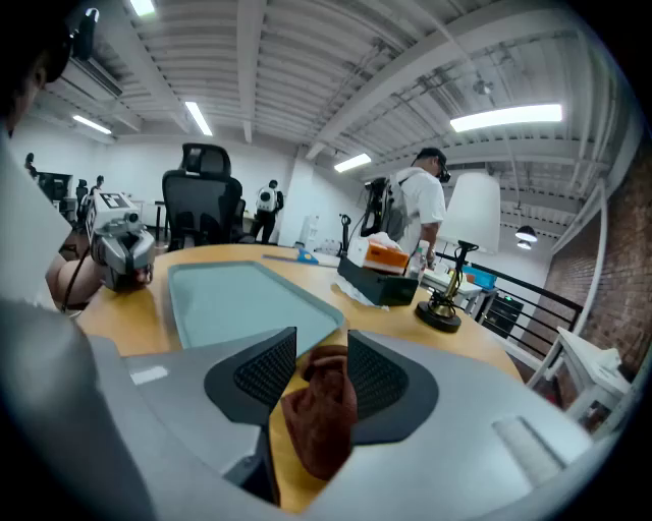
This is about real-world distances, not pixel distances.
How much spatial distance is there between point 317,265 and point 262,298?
13.90 inches

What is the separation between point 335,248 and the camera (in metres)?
4.50

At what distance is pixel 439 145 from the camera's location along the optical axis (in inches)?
85.18

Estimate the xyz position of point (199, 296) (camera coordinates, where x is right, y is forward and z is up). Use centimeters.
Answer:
(-22.4, 22.8, -7.4)

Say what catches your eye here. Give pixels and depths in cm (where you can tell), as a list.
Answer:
- cloth (321, 407)
- tray (240, 301): 25.8 cm

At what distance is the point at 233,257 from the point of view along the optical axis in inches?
18.80

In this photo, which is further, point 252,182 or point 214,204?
point 252,182

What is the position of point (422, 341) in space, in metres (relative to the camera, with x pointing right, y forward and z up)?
(0.195, 0.251, -0.170)

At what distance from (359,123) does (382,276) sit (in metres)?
3.32

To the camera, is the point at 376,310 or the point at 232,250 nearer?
the point at 376,310

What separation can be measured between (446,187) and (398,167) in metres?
1.48

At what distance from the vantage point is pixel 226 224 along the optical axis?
807mm

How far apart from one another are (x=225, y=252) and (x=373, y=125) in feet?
10.88

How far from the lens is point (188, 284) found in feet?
0.82

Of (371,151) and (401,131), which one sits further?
(371,151)

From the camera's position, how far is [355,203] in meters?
4.79

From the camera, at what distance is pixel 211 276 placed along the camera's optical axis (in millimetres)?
312

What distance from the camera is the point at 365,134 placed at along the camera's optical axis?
8.830ft
